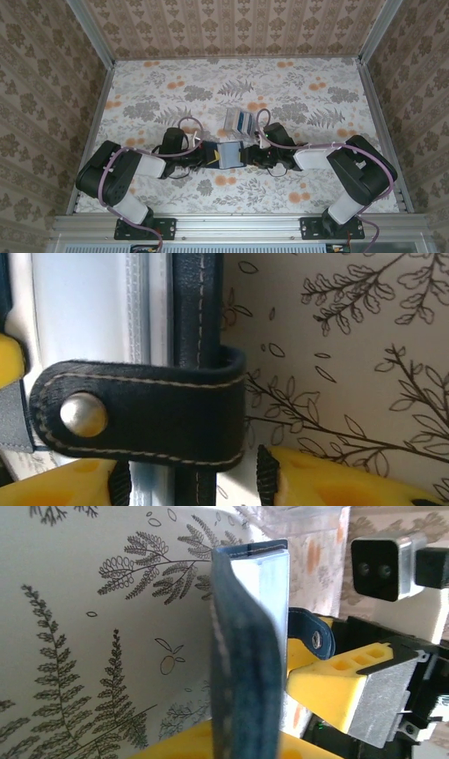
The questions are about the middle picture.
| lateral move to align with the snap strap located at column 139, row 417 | left: 1.1 cm |
